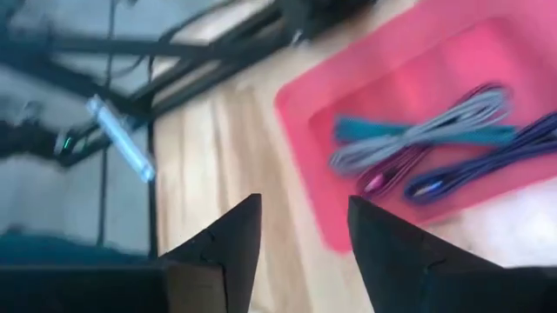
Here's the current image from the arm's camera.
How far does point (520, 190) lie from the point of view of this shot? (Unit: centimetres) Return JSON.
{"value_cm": 24.6}
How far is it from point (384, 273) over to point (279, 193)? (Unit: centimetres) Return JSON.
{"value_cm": 28.5}
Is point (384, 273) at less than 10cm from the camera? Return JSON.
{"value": true}
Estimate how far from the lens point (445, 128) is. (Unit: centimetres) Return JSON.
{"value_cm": 25.8}
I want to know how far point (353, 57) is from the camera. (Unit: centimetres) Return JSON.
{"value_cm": 30.5}
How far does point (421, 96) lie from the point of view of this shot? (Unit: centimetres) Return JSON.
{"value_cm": 30.5}
